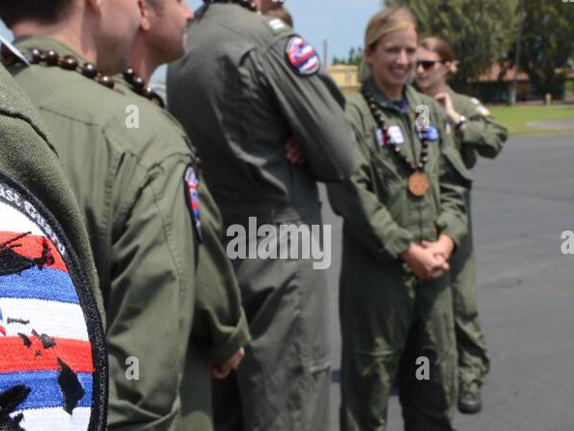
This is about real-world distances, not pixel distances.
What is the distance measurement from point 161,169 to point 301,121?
1.28 m

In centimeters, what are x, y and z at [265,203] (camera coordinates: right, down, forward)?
(-7, -4, 334)

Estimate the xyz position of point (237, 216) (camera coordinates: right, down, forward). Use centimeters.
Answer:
(-16, 0, 338)

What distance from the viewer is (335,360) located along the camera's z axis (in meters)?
6.60

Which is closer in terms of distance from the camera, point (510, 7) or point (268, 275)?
point (268, 275)

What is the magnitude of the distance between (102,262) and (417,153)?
2.83 metres

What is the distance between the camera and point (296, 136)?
3320 mm

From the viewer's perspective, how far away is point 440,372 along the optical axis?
4.42m

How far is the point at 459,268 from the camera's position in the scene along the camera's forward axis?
5759 mm

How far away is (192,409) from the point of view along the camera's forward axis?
8.11 feet

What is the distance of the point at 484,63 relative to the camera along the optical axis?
5761 cm

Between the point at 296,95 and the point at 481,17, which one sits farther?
the point at 481,17

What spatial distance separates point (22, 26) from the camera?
2310 millimetres

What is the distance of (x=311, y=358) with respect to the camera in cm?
334

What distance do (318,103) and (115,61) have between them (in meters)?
1.02

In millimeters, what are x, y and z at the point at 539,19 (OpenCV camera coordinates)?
(14729, -11358, 60769)

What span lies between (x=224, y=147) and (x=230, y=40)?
1.12 feet

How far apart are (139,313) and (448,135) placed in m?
4.13

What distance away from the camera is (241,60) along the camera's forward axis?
129 inches

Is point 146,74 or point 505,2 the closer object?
point 146,74

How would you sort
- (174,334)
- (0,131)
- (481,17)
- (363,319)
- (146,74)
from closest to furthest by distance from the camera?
(0,131) → (174,334) → (146,74) → (363,319) → (481,17)

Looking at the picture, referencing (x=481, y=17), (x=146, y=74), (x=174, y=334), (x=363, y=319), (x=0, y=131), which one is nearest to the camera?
(x=0, y=131)

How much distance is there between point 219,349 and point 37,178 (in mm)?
1824
